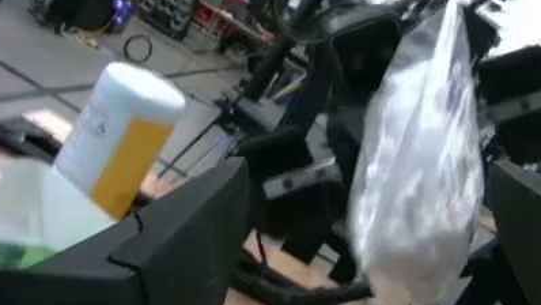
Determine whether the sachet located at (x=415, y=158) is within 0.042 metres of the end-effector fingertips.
Yes
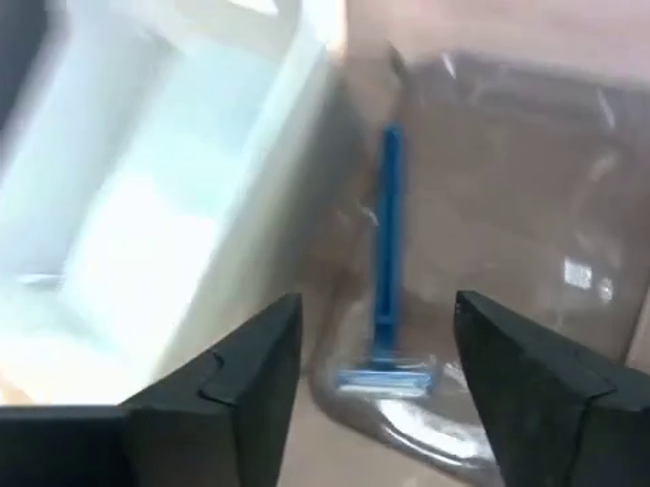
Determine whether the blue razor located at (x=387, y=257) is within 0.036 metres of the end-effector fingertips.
No
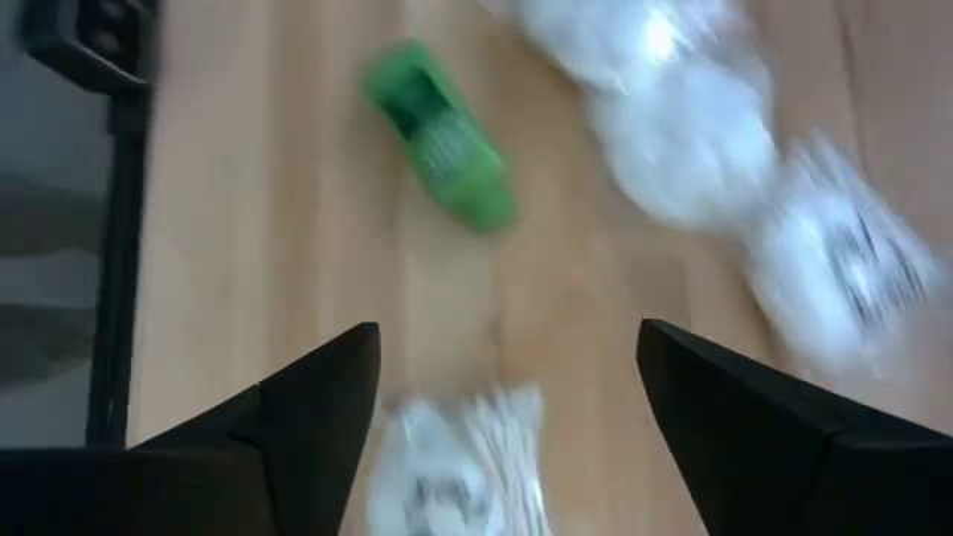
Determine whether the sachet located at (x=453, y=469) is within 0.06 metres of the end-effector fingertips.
No
